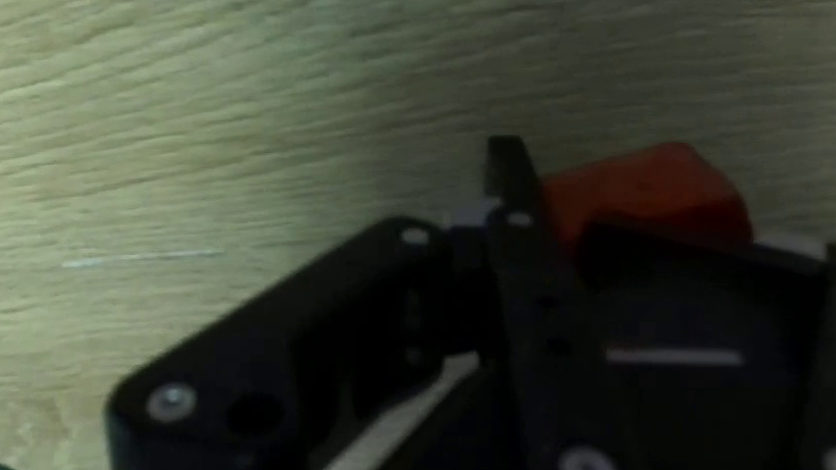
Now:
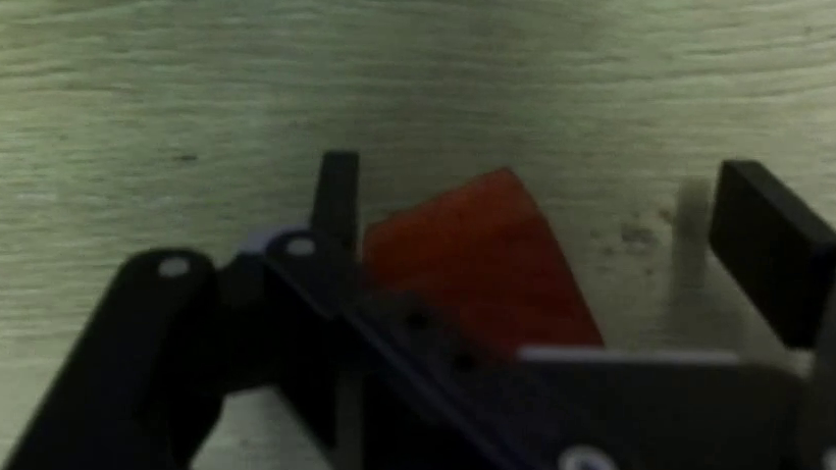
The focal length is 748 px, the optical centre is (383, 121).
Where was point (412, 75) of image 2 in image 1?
[808, 79]
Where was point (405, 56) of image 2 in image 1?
[800, 60]
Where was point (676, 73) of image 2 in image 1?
out of view
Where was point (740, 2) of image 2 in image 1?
out of view
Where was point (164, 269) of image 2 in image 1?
on the gripper
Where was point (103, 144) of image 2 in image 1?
hidden
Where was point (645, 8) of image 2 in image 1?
out of view
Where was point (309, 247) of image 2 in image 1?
on the gripper
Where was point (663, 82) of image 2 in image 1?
out of view
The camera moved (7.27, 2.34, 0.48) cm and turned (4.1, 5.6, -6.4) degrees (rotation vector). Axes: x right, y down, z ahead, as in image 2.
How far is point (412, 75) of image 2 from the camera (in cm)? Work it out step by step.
In image 1: (808, 79)
Lens distortion: small
Corrected for the turn = (808, 79) rotated by (-4.1, -5.6, 6.4) degrees = (715, 175)
Parallax in x = 715 - 412 = 303 px
Pixels from centre = 715 - 383 = 332 px
Depth = (focal length * move right - pixels from centre * move ahead) / parallax = (748 * 7.27 - 332 * 0.48) / 303 = (5437.96 - 159.36) / 303 = 5278.6 / 303 = 17.4 cm
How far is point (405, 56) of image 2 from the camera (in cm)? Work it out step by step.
In image 1: (800, 60)
Lens distortion: small
Corrected for the turn = (800, 60) rotated by (-4.1, -5.6, 6.4) degrees = (710, 156)
Parallax in x = 710 - 405 = 305 px
Pixels from centre = 710 - 383 = 327 px
Depth = (focal length * move right - pixels from centre * move ahead) / parallax = (748 * 7.27 - 327 * 0.48) / 305 = (5437.96 - 156.96) / 305 = 5281 / 305 = 17.3 cm
